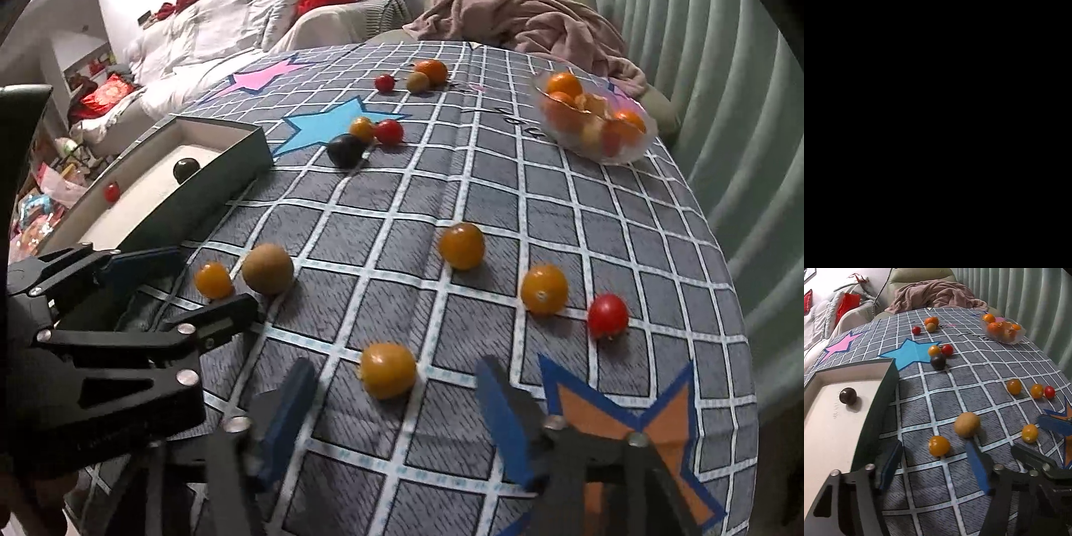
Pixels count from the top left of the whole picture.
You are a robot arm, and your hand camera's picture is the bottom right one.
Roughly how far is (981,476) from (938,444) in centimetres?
4.9

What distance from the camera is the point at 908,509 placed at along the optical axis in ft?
0.27

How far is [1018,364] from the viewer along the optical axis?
21.1 centimetres

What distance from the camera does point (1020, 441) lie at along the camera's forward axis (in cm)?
12.1

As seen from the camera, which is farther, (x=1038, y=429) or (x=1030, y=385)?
(x=1030, y=385)

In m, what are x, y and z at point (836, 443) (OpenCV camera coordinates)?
(-0.130, 0.051, 0.118)

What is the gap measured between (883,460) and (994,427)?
0.12 m

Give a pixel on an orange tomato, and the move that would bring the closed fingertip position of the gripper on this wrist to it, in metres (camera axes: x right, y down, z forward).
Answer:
(939, 445), offset (0.006, -0.003, -0.019)

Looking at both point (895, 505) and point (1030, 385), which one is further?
point (1030, 385)

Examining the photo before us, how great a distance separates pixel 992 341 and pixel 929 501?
0.33 meters

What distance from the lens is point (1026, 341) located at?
0.935 ft

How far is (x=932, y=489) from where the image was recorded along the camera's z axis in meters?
0.10

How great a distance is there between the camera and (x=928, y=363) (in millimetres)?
206

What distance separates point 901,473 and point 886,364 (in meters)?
0.14

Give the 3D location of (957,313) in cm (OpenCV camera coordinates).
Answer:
(8.0, -35.3, 41.7)

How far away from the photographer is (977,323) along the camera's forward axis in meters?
0.35

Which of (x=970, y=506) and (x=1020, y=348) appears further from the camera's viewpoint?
(x=1020, y=348)

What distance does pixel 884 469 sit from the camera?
0.227ft
